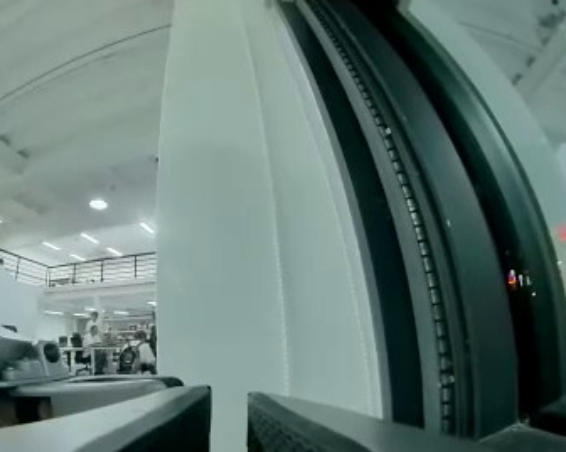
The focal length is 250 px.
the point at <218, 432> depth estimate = 8 in
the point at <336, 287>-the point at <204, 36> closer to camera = the point at <336, 287>
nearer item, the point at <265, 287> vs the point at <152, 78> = the point at <265, 287>
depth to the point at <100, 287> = 133 in
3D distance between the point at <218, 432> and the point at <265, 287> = 7 in
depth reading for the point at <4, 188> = 60 in
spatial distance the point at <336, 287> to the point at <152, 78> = 73 in
